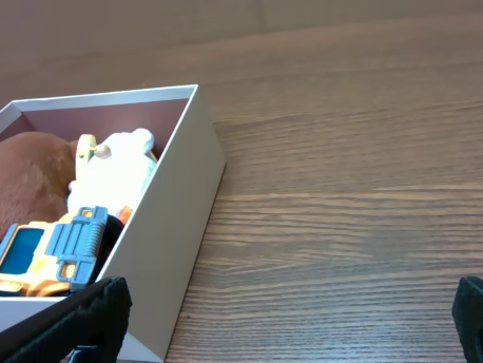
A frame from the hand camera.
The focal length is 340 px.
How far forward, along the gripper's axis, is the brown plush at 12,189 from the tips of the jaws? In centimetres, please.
15.7 centimetres
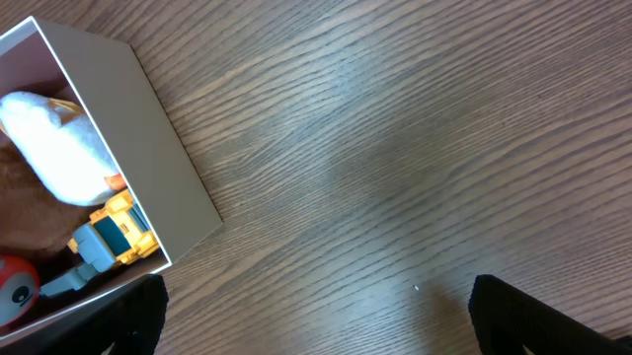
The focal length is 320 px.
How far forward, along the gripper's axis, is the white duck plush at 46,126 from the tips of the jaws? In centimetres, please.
17.1 centimetres
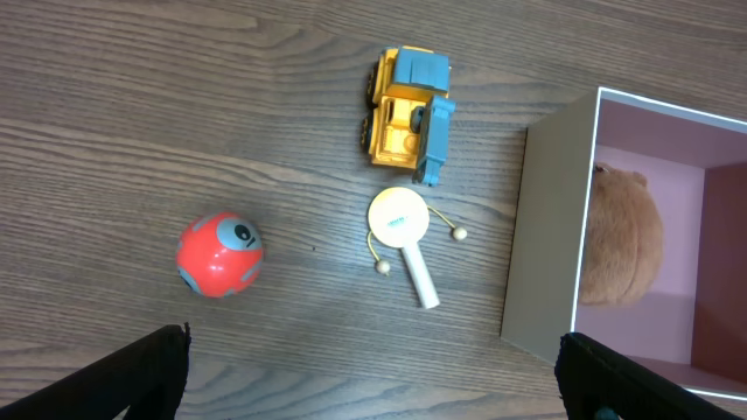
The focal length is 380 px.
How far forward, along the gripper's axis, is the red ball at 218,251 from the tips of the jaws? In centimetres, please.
13.8 centimetres
